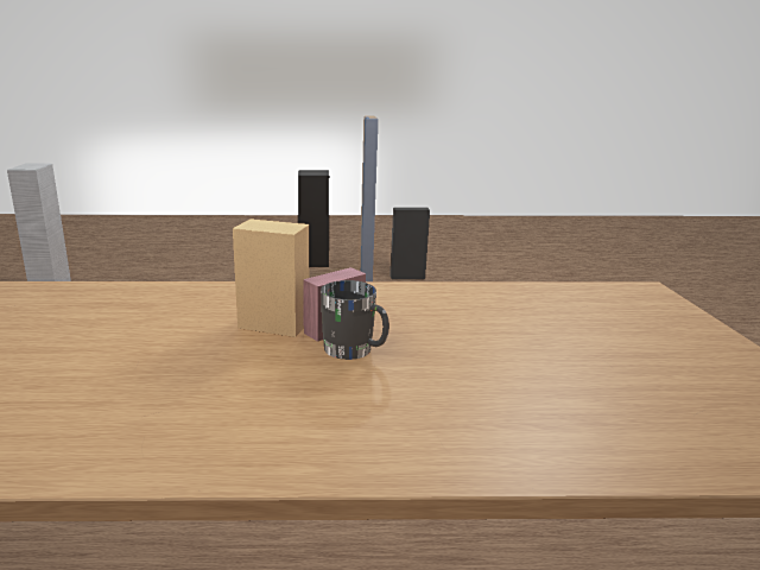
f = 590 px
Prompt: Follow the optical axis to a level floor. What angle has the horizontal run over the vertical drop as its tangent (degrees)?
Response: About 69°

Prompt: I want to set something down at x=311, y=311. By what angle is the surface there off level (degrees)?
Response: About 90°

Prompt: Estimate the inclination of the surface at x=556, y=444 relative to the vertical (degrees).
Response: About 90°

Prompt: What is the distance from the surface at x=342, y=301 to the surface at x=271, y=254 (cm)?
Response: About 15.0 centimetres

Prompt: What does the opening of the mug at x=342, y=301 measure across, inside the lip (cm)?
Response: About 8.0 centimetres

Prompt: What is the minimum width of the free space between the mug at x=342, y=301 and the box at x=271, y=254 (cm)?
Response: About 5.0 centimetres

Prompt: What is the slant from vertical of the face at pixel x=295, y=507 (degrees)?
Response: About 0°

